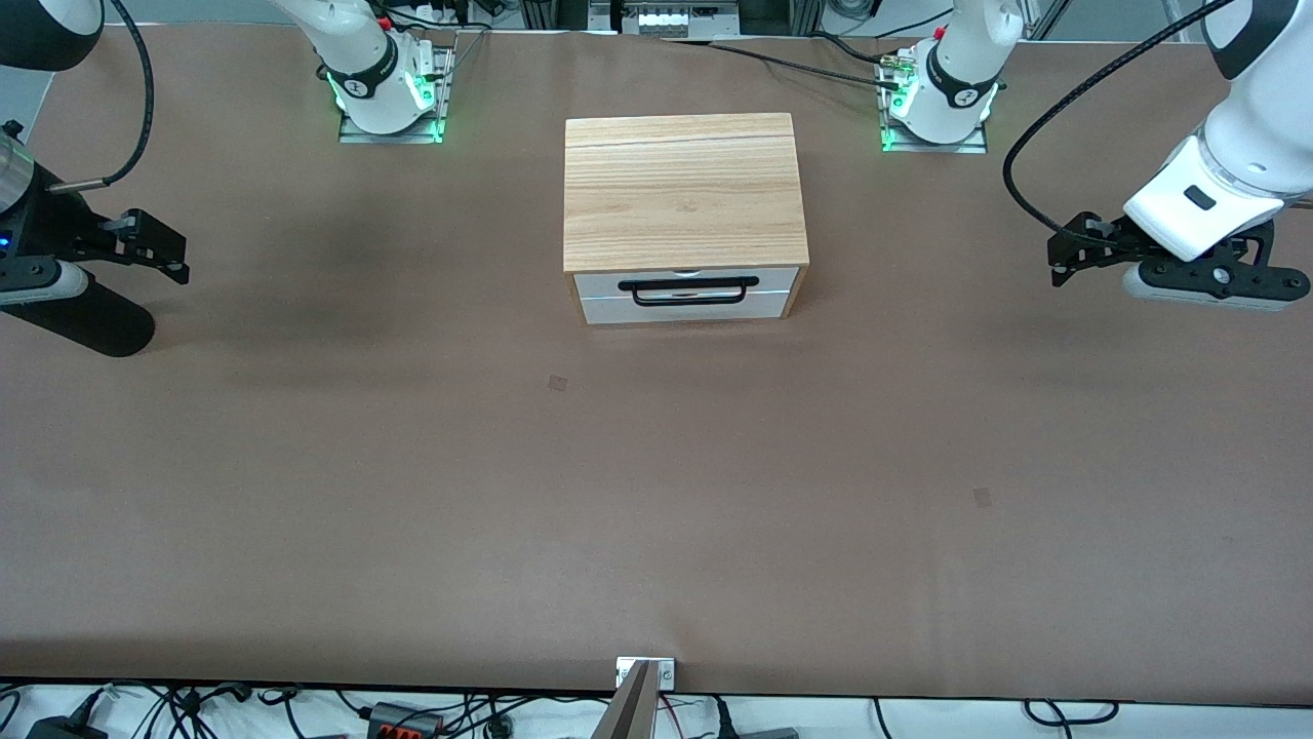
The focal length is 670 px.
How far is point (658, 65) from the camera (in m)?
1.312
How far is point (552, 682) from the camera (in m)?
0.966
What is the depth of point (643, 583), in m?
1.007
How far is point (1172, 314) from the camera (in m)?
1.149
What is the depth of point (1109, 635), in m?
0.983
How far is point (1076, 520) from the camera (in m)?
1.035
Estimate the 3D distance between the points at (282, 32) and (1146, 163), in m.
1.696
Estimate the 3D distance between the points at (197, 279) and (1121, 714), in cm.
162.3
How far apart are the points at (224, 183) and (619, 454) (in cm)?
90.0
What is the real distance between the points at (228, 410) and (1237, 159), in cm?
129.2
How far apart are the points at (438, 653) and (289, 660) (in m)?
0.215
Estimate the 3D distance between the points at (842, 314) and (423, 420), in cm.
72.3
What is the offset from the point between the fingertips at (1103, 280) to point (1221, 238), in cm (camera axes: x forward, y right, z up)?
-20.6, -5.2, 0.3
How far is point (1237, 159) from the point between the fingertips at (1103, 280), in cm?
23.8
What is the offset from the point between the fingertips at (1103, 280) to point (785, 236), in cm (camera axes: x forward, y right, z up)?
26.5, -27.7, 9.8
